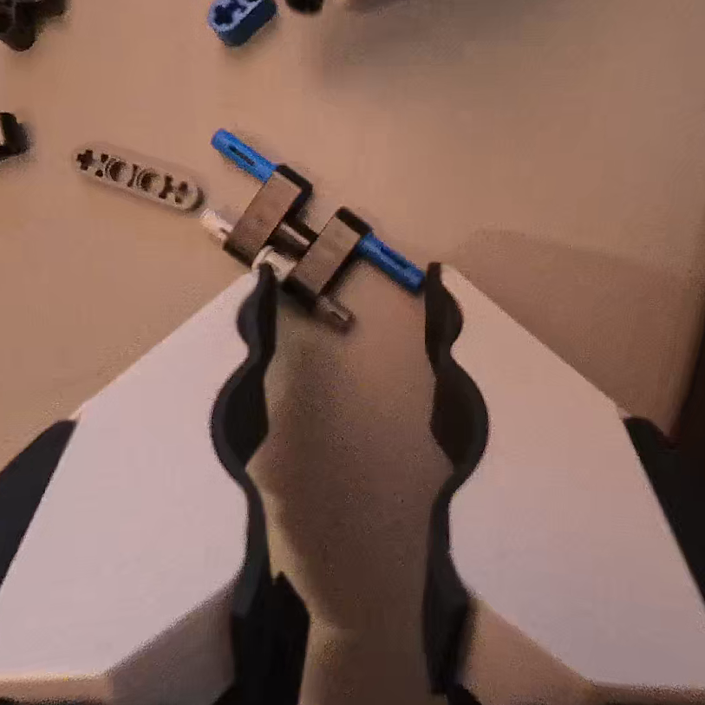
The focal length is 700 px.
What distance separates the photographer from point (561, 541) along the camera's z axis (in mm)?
76

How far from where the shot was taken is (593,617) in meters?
0.068

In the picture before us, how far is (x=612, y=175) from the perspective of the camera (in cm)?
14.9

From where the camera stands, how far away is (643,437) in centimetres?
9.1

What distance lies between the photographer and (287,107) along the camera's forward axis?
6.22 inches

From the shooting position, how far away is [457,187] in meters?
0.153

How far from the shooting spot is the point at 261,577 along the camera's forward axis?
0.077m

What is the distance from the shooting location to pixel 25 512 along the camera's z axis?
0.080 metres
